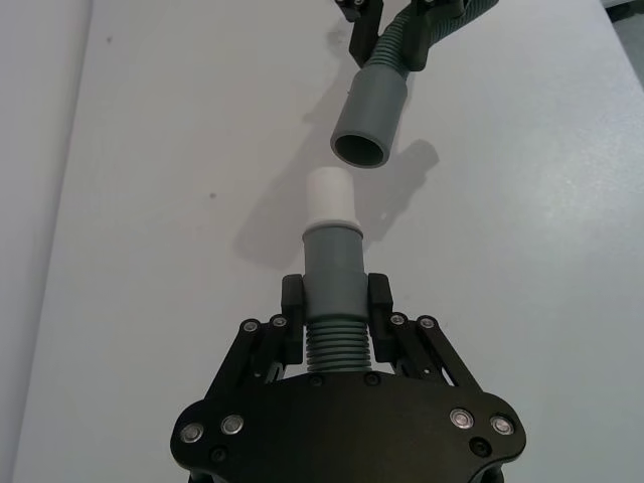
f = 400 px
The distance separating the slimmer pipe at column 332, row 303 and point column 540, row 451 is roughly 14.9 centimeters.
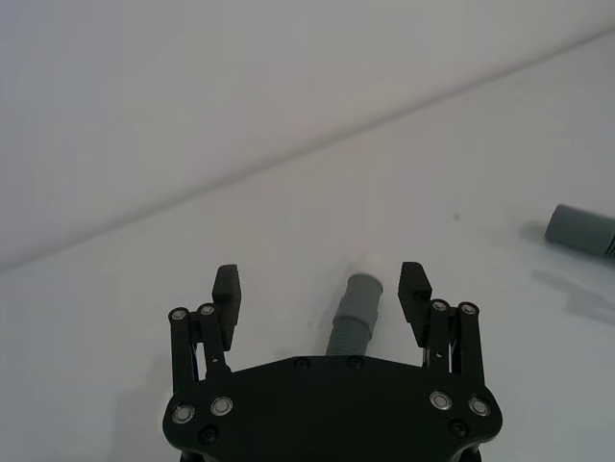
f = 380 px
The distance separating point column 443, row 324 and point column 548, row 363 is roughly 14.4 centimeters.
